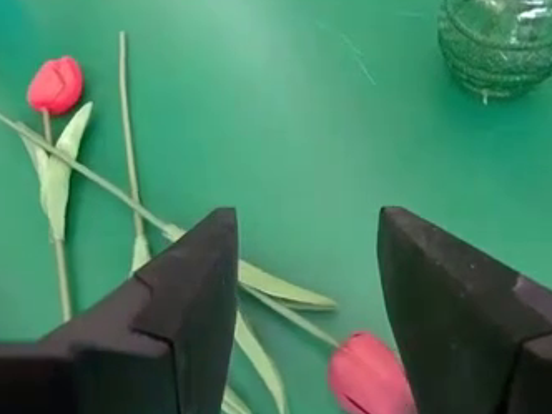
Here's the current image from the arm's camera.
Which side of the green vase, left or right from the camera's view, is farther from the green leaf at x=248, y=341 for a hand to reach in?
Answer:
Right
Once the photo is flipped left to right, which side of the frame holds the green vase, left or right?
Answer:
Left
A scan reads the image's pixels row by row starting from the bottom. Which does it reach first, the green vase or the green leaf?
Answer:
The green leaf
